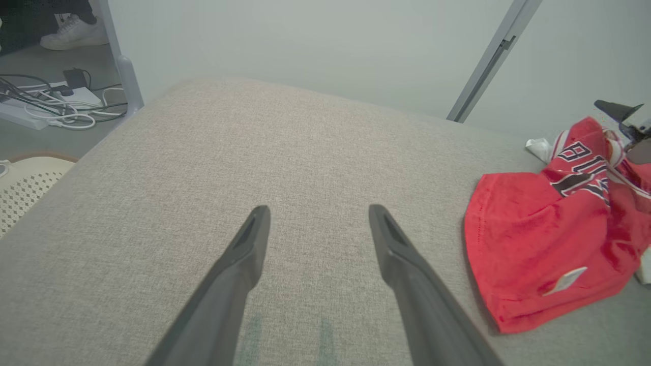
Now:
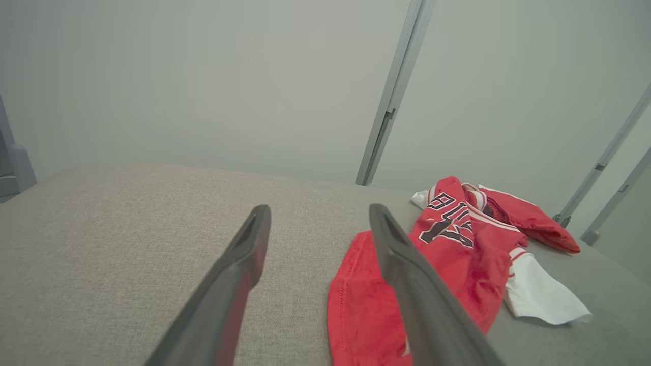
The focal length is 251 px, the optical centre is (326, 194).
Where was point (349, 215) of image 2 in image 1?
[467, 154]
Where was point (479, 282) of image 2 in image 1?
[616, 243]
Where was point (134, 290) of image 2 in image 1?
[290, 197]
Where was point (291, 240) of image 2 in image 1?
[416, 171]
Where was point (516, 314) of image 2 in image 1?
[645, 281]
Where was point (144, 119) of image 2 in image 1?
[241, 34]
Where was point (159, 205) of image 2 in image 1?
[286, 123]
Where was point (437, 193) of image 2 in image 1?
[570, 142]
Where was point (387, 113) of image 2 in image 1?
[504, 41]
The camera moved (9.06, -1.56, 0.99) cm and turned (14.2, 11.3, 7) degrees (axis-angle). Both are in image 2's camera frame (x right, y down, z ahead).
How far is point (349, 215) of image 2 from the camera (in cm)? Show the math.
In image 1: (467, 154)
Lens distortion: small
Corrected for the turn = (467, 154) rotated by (-14.2, -11.3, -7) degrees = (405, 205)
Parallax in x = 405 − 349 = 56 px
Pixels from centre = 405 − 326 = 79 px
Depth = (focal length × move right − pixels from centre × move ahead) ÷ parallax = (251 × 9.06 − 79 × 0.99) ÷ 56 = (2274.06 − 78.21) ÷ 56 = 2195.85 ÷ 56 = 39.2 cm
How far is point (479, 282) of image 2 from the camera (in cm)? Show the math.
In image 1: (616, 243)
Lens distortion: too large to triangulate
Estimated depth ≈ 27.4 cm
